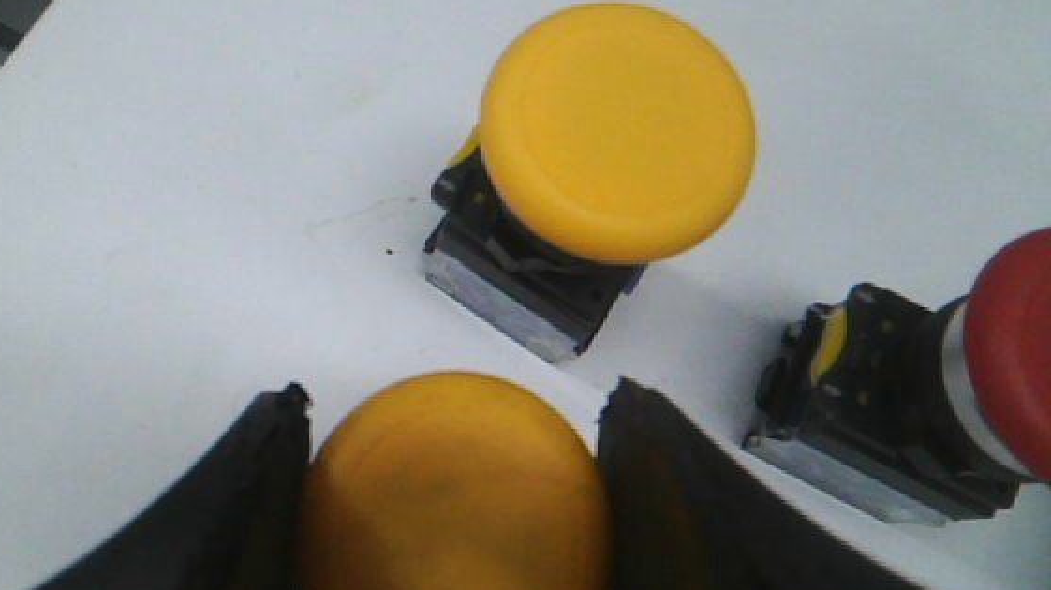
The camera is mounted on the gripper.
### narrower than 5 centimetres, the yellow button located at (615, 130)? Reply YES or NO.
YES

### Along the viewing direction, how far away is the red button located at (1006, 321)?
About 12.3 centimetres.

